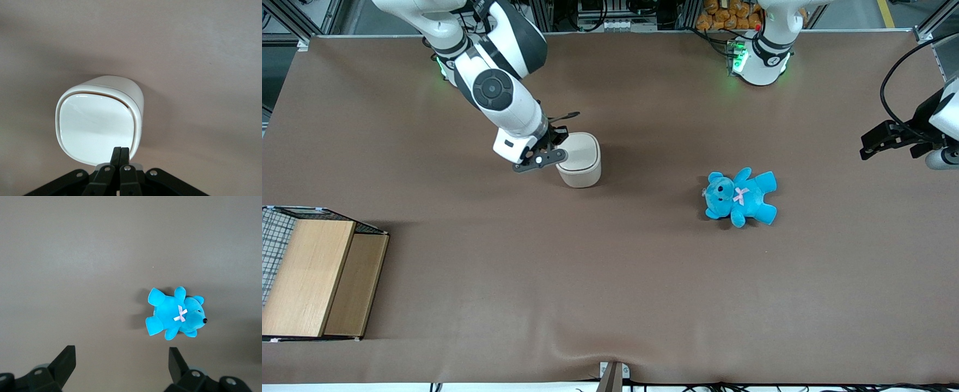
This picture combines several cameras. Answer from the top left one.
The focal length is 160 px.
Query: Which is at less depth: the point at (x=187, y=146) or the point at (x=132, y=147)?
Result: The point at (x=132, y=147).
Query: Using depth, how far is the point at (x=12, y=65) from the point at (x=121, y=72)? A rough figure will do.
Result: 258 millimeters.
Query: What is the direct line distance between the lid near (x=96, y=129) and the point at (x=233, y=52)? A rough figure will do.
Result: 285 millimeters.
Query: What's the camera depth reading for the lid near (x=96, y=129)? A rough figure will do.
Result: 225 millimeters.
